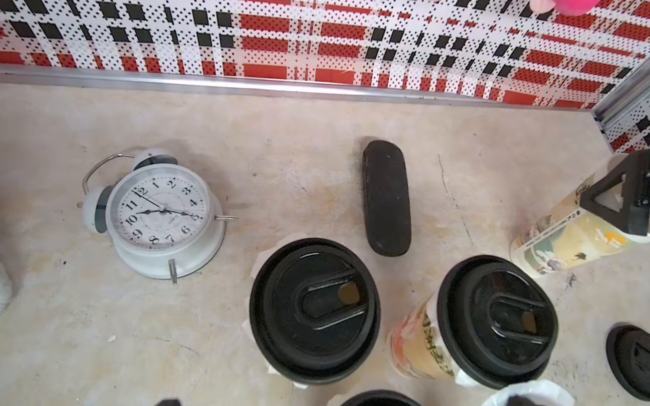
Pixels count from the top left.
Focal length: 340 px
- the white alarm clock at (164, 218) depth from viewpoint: 14.6 inches
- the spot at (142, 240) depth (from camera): 14.0 inches
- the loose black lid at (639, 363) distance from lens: 15.9 inches
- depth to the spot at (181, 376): 13.4 inches
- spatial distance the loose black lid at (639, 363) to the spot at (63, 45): 34.1 inches
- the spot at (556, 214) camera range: 15.4 inches
